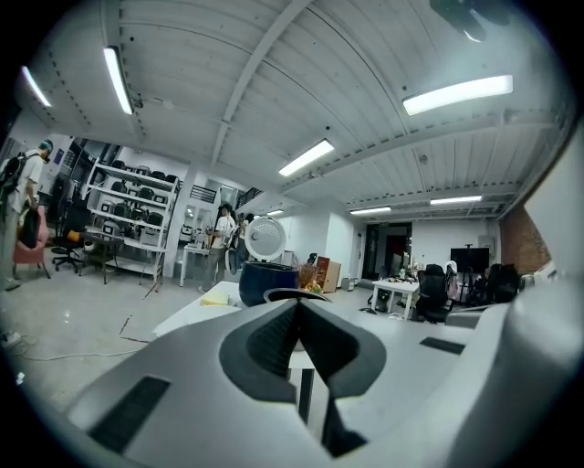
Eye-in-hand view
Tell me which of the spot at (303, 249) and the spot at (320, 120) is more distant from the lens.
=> The spot at (303, 249) is more distant.
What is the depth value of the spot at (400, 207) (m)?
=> 3.70 metres from the camera.
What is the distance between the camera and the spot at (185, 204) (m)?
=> Depth: 2.57 metres.
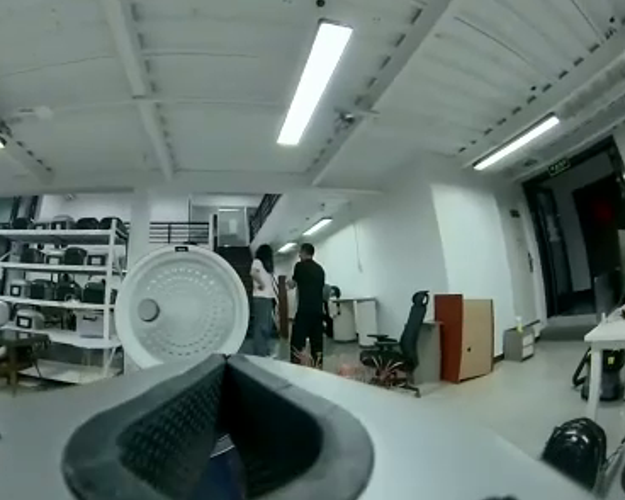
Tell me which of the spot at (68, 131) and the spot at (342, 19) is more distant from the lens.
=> The spot at (68, 131) is more distant.
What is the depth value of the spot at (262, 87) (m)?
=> 1.99 metres from the camera.
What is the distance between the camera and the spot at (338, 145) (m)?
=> Depth: 2.85 metres.
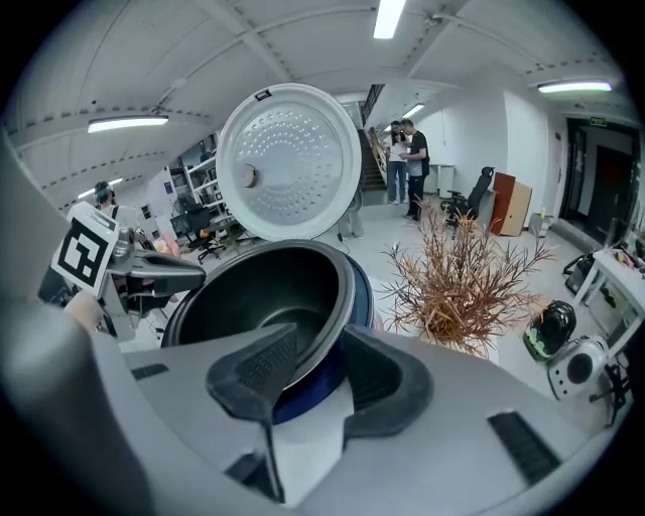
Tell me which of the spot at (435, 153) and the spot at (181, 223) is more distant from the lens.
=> The spot at (181, 223) is more distant.
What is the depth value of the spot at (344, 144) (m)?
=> 0.19 metres from the camera.
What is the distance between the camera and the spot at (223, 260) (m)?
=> Depth: 2.56 metres.
